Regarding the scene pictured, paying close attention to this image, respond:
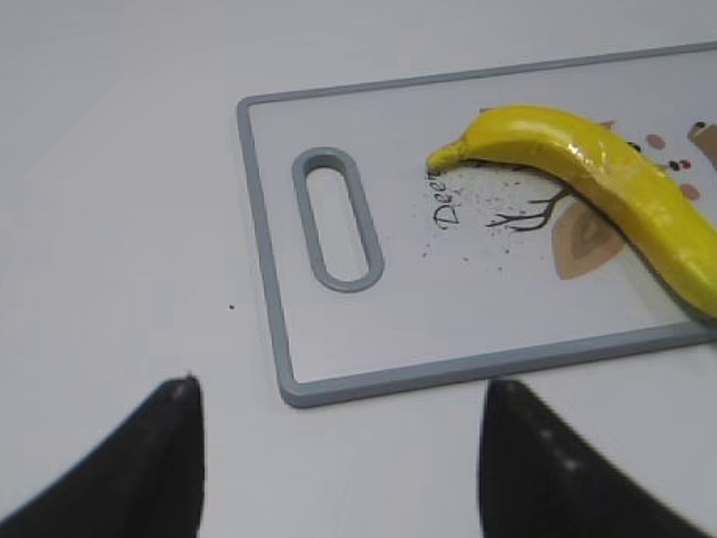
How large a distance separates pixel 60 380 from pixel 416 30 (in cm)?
34.2

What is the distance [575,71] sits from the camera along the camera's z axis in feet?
1.693

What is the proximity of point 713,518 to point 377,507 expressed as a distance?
14.5 centimetres

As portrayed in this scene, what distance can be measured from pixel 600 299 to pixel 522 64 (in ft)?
0.624

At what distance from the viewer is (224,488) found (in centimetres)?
34.8

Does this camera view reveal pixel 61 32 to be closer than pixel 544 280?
No

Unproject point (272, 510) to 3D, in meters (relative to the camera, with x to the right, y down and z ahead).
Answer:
(-0.038, 0.106, 0.343)

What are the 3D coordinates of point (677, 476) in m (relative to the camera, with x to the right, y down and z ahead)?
(0.142, 0.092, 0.357)

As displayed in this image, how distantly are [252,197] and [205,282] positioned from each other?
0.062 metres

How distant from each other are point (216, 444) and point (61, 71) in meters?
0.302

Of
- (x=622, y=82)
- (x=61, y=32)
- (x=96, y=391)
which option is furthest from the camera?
(x=61, y=32)

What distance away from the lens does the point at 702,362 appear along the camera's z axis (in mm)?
392

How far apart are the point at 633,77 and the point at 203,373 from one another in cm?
34.0

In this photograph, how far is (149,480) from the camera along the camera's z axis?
0.090 metres

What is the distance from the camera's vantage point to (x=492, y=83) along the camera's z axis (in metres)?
0.508

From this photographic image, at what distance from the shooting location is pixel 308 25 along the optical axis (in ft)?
1.809

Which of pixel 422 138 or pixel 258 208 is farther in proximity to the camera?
pixel 422 138

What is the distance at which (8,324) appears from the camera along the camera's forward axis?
1.298ft

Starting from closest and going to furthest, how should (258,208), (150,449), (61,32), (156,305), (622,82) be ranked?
(150,449)
(156,305)
(258,208)
(622,82)
(61,32)

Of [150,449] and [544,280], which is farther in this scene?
[544,280]

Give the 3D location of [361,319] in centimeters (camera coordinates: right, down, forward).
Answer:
(0.2, 2.6, 39.6)

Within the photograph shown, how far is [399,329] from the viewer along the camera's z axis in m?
0.393

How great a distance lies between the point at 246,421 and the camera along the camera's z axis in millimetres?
367
